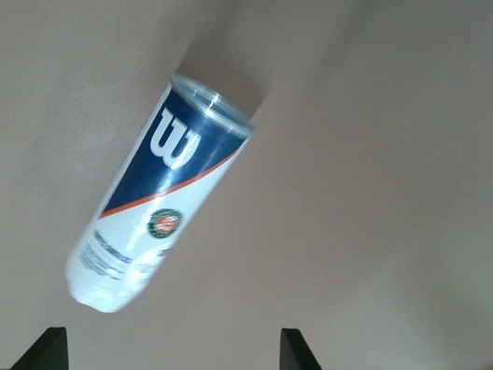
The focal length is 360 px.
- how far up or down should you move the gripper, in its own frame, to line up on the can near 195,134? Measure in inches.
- You'd move 4.2 inches up.
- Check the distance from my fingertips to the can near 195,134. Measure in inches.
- Estimated at 5.4 inches.
